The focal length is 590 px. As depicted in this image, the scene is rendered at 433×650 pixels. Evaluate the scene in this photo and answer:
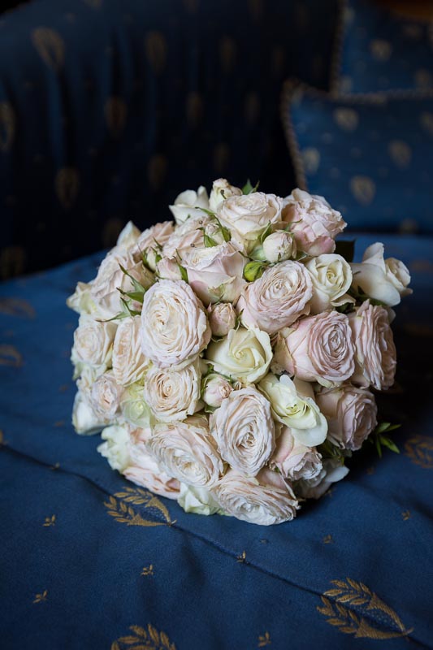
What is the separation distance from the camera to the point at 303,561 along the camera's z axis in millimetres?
594

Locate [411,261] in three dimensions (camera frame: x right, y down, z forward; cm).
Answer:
(45, -15, 138)

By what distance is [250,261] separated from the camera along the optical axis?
1.98 ft

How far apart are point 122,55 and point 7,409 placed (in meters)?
1.03

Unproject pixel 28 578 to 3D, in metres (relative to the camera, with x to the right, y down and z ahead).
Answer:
(-0.18, 0.24, 0.56)

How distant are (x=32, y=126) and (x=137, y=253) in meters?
0.82

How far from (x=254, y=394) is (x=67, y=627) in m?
0.26

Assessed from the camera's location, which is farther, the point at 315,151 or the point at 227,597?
the point at 315,151

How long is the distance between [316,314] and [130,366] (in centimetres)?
20

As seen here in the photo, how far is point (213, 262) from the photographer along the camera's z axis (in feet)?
1.84

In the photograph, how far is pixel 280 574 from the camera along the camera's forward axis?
581 mm

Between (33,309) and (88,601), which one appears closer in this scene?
(88,601)

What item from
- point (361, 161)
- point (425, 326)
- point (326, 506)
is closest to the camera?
point (326, 506)

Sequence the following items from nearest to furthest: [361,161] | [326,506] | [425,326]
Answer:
[326,506]
[425,326]
[361,161]

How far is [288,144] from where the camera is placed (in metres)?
1.84

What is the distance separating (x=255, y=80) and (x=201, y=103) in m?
0.24

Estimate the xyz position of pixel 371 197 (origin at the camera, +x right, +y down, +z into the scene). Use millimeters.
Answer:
(433, -354, 1647)

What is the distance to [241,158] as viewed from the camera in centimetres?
190

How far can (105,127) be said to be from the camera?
1494 millimetres

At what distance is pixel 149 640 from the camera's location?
1.65ft

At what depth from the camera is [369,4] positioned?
6.31ft

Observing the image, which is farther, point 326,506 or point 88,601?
point 326,506

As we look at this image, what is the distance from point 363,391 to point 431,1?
86.7 inches
